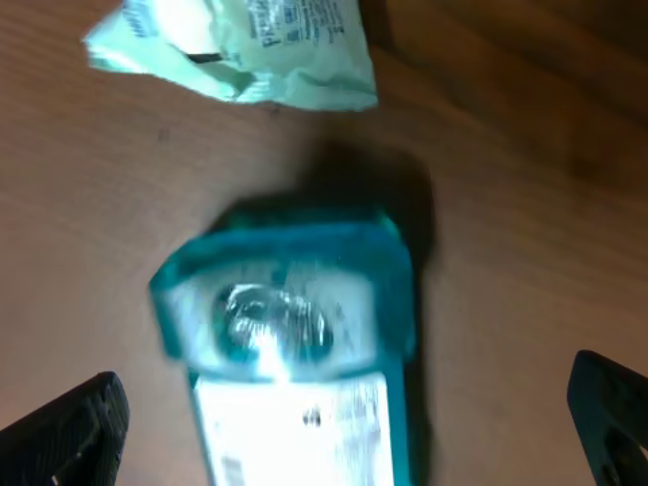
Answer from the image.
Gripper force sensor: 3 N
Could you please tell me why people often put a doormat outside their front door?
It lets people wipe their shoes so that less dirt is carried indoors.
What's the camera depth reading for the surface at (x=207, y=331) in m?
0.115 m
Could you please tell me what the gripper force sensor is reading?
The gripper force sensor is reading 3 N.
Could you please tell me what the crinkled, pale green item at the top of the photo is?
A soft plastic packet
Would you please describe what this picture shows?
A blurry view of a wooden surface shows a translucent teal container with a white label, part of a pale green packet above it, and a black gripper finger on each side.
Say which is more distant from the camera: the bottle located at (x=292, y=351) or the surface at (x=122, y=299).
The surface at (x=122, y=299)
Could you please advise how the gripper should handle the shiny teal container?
Grip it gently by its sides, without squeezing hard enough to dent it or make it leak.
Could you estimate how far the surface at (x=590, y=145) is from the camera in m?
0.124 m
the surface at (x=162, y=412) further from lens than the surface at (x=455, y=105)
Yes
